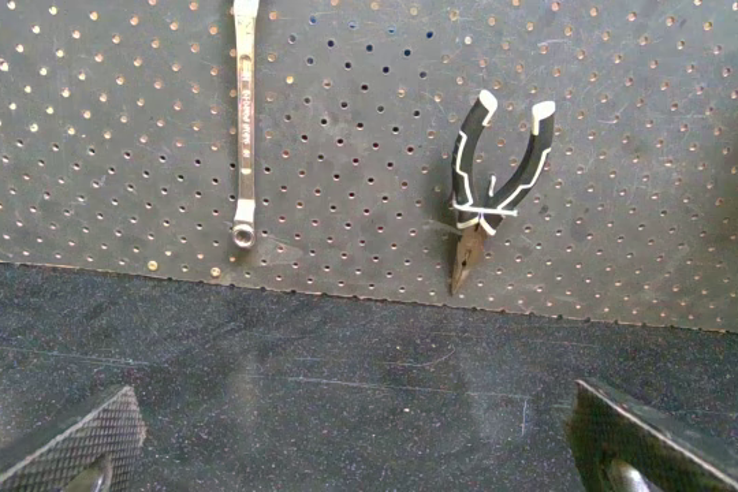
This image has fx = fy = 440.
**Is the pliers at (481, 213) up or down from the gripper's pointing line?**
down

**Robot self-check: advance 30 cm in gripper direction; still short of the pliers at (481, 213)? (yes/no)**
no

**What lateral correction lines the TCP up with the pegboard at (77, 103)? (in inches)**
left: 8.1 in

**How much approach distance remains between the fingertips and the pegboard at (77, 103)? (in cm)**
approximately 24.1 cm

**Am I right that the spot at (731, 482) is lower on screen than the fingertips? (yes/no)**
yes

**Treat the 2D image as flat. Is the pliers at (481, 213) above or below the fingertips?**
above

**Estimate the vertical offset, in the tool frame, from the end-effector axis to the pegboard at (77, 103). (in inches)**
up: 1.0 in

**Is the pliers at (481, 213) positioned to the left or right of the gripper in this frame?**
right

